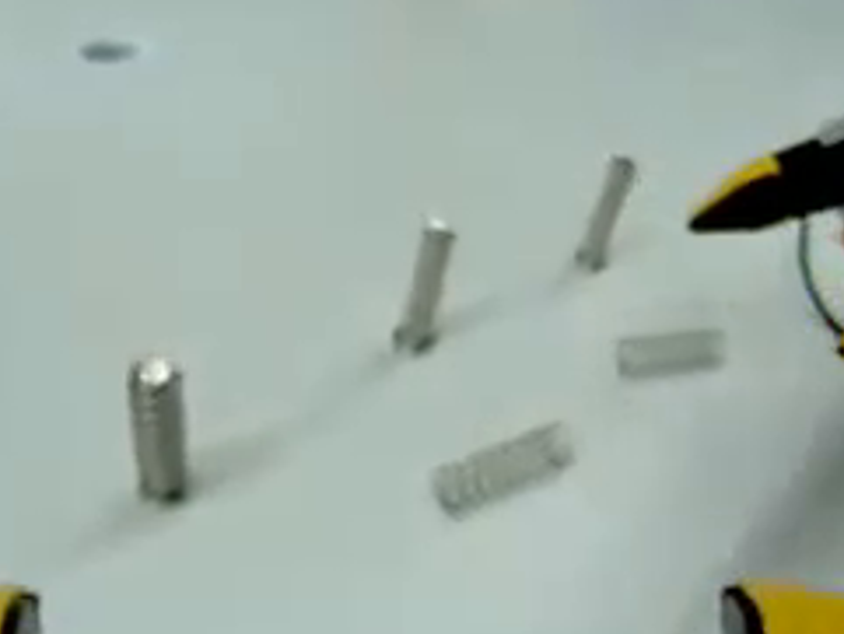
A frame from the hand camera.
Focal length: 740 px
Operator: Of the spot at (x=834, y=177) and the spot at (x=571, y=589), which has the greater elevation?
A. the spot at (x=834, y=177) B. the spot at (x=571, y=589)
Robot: A. the spot at (x=834, y=177)
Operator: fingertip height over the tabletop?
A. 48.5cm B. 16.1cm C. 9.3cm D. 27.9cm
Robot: C. 9.3cm
